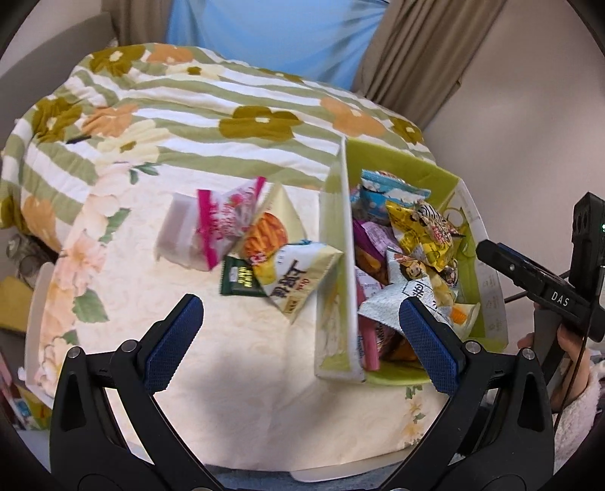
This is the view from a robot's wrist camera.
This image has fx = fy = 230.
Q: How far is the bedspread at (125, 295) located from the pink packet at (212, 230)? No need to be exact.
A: 152 millimeters.
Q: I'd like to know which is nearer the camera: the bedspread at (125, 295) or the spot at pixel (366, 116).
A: The bedspread at (125, 295).
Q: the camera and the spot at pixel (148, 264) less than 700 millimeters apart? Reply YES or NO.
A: YES.
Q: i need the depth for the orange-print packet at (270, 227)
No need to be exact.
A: 243 millimeters.
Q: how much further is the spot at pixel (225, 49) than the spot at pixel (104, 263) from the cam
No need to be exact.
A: 821 millimeters.
